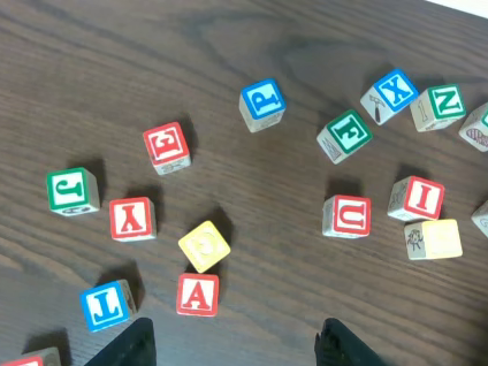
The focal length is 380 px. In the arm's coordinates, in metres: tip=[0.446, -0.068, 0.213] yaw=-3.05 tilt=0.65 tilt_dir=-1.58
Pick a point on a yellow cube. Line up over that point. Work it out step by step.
Yellow cube: pixel (204, 246)
Going straight down, the gripper lands at: (212, 298)
Error right in the picture ≈ -0.007 m
Error up in the picture ≈ 0.038 m
Picture right, in the arm's axes = (cos(yaw), sin(yaw)) = (cos(-3.05), sin(-3.05)) = (-0.996, -0.091)
Picture up, in the arm's axes = (-sin(yaw), cos(yaw)) = (0.091, -0.996)
Move = error right · picture right + error up · picture up = -0.007 · (-0.996, -0.091) + 0.038 · (0.091, -0.996) = (0.010, -0.037) m
New position = tip + move = (0.446, -0.068) + (0.010, -0.037) = (0.456, -0.105) m
Length of the move = √(0.010² + (-0.037)²) = 0.038 m
Already lined up (within 0.02 m)? 0.038 ≥ 0.02, so no
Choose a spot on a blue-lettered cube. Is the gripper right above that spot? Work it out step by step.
Blue-lettered cube: pixel (390, 93)
Going straight down, the gripper lands at: (212, 298)
Error right in the picture ≈ 0.146 m
Error up in the picture ≈ 0.169 m
Picture right, in the arm's axes = (cos(yaw), sin(yaw)) = (cos(-3.05), sin(-3.05)) = (-0.996, -0.091)
Picture up, in the arm's axes = (-sin(yaw), cos(yaw)) = (0.091, -0.996)
Move = error right · picture right + error up · picture up = 0.146 · (-0.996, -0.091) + 0.169 · (0.091, -0.996) = (-0.130, -0.182) m
New position = tip + move = (0.446, -0.068) + (-0.130, -0.182) = (0.316, -0.250) m
Length of the move = √((-0.130)² + (-0.182)²) = 0.224 m
Lined up (within 0.02 m)? 0.224 ≥ 0.02, so no
